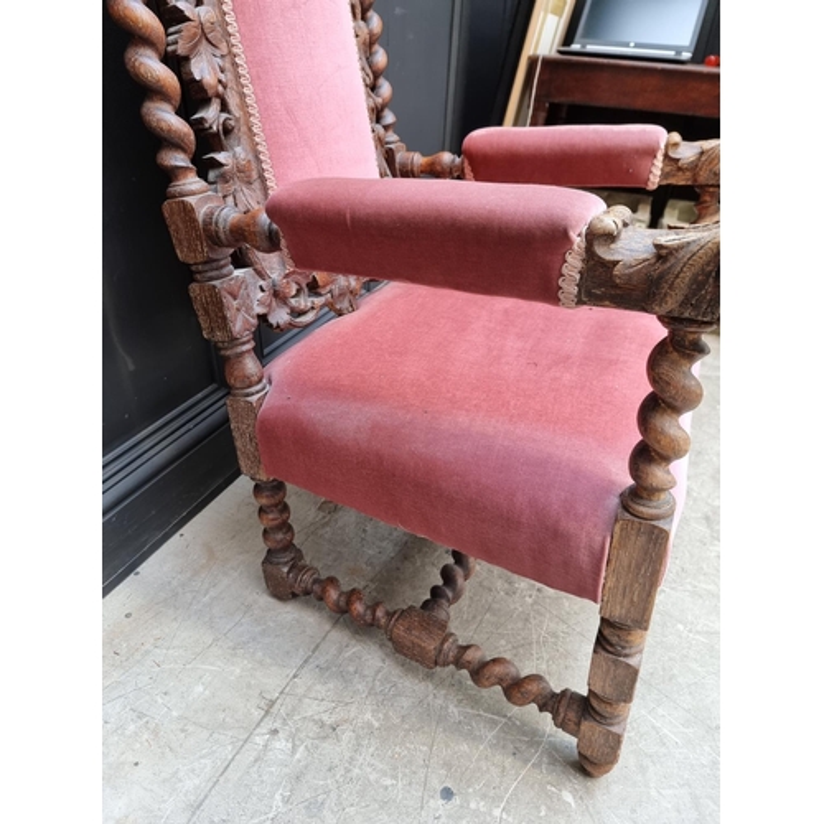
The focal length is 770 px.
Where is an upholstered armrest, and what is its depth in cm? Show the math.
Location: (500, 244)
Endpoints: (266, 208), (717, 274)
Size in the image = sqrt((717 - 266)**2 + (274 - 208)**2) = 456 px
True size ~ 47.6 cm
Distance = focal length * true size / size in the image = 770 * 47.6 / 456 = 80.4 cm
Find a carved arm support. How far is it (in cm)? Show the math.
Location: (651, 267)
Endpoints: (584, 256), (719, 280)
Size in the image = sqrt((719 - 584)**2 + (280 - 256)**2) = 137 px
True size ~ 13.8 cm
Distance = focal length * true size / size in the image = 770 * 13.8 / 137 = 77.6 cm
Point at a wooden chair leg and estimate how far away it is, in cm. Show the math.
Location: (638, 546)
Endpoints: (592, 773), (684, 322)
Size in the image = sqrt((684 - 592)**2 + (773 - 322)**2) = 460 px
True size ~ 54.1 cm
Distance = focal length * true size / size in the image = 770 * 54.1 / 460 = 90.6 cm
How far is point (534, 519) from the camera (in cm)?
92.4
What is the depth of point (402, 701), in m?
1.280
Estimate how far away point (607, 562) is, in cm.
91.8
